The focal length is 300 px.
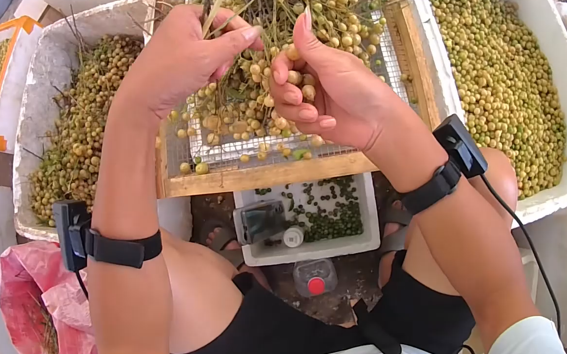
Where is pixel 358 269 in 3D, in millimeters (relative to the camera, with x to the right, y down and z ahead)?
(194, 246, 745)

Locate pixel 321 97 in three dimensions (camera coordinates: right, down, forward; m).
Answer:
(0.037, -0.077, 0.283)

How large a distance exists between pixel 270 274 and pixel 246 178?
407 mm

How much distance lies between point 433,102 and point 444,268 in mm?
263

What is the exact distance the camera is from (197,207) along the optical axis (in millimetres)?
792

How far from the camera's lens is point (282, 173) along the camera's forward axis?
0.438 metres

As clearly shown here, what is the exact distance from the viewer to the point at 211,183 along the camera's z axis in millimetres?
448

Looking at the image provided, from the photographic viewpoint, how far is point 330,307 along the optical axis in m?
0.743

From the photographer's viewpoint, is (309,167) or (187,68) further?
(309,167)

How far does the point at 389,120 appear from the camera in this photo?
0.250m

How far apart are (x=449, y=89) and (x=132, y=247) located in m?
0.528

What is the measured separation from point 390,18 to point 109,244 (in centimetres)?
53.7

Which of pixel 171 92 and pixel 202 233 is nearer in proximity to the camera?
pixel 171 92

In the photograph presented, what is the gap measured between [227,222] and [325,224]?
0.248m

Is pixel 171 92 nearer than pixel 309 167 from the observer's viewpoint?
Yes

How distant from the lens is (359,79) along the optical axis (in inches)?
9.28

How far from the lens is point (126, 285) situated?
0.212 meters

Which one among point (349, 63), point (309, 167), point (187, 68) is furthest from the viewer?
point (309, 167)

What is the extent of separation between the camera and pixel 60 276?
1.408ft

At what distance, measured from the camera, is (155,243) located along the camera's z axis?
0.817 ft

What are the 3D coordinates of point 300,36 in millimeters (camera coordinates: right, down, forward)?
(14, -118, 233)

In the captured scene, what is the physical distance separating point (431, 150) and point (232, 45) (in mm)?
203

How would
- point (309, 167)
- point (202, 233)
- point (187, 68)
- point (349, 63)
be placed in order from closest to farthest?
1. point (187, 68)
2. point (349, 63)
3. point (309, 167)
4. point (202, 233)
